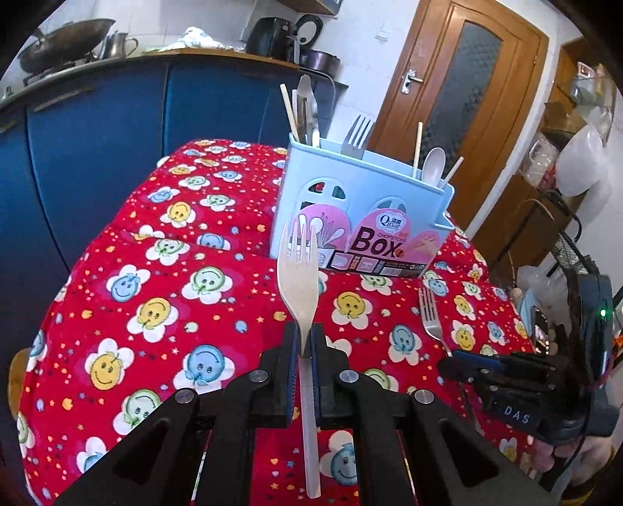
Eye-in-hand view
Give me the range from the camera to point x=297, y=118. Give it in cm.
Roughly 18.9 centimeters.
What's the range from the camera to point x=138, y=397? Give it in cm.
Roughly 10.8 centimeters.
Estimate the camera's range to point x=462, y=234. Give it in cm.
Roughly 41.0 centimeters.
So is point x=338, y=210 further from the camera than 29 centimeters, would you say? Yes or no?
No.
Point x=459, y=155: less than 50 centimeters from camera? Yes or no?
No.
